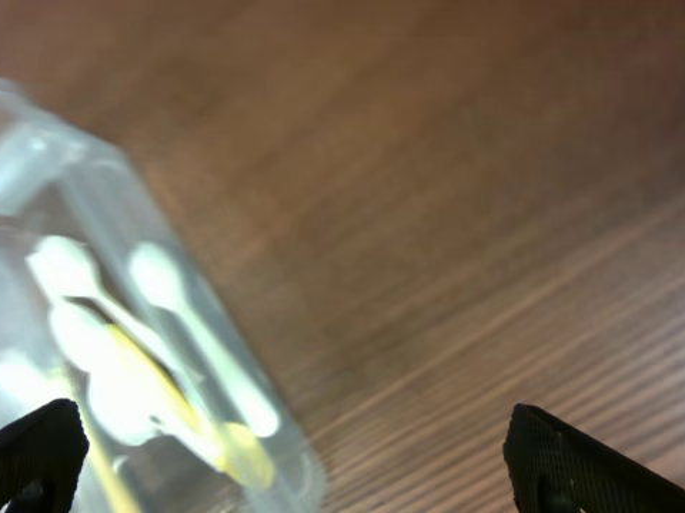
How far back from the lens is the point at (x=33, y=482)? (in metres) 0.073m
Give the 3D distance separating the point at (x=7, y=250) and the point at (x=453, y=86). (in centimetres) 35.3cm
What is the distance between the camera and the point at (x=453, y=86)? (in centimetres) 28.9cm
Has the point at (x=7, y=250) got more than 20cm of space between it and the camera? yes
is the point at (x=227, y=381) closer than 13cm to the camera no
